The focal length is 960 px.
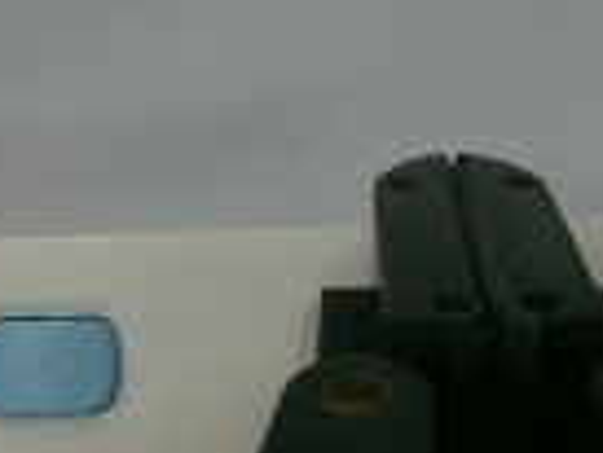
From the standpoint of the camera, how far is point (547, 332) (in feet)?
0.244

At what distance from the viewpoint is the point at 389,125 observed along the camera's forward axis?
14.4 centimetres

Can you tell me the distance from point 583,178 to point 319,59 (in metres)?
0.044

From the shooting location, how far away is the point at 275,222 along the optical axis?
146 millimetres

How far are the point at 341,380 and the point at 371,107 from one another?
0.254 ft

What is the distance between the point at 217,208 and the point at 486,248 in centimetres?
6.8

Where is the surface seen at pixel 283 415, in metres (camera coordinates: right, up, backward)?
(-0.001, -0.014, -0.070)

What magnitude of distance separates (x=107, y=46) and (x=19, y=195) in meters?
0.027

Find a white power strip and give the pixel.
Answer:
[169, 305]

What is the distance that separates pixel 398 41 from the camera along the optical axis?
5.70 inches

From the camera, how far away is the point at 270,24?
148mm

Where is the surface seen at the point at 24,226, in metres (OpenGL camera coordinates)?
(-0.043, 0.000, -0.152)

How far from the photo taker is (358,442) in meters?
0.066

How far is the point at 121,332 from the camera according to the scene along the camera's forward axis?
117 millimetres

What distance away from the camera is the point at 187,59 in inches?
5.90
